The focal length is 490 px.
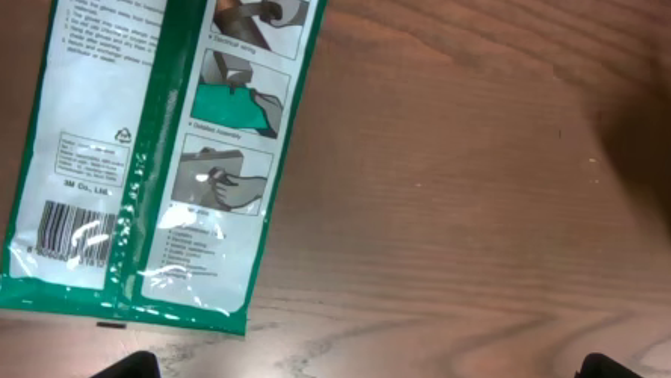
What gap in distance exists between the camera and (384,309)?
34.5cm

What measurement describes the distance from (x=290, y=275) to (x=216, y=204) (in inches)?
2.82

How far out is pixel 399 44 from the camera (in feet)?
1.03

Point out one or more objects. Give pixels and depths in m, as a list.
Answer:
- black barcode (70, 229): 0.272 m

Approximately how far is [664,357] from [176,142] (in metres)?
0.45

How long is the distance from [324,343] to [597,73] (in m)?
0.28

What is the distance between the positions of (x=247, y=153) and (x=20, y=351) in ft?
0.58

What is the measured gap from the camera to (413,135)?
0.33 metres

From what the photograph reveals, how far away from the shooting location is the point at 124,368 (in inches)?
3.33

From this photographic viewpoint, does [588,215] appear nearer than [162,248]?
No

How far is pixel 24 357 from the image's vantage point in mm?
293

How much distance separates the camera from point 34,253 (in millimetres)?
271

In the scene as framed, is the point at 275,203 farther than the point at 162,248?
Yes

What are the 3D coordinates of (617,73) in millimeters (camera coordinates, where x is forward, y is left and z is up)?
(358, -212, 87)

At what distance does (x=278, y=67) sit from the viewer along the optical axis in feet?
0.94

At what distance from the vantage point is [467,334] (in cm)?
36.6

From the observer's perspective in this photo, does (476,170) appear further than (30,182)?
Yes

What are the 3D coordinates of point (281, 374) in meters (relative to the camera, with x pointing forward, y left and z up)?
(0.335, 0.037, -0.127)
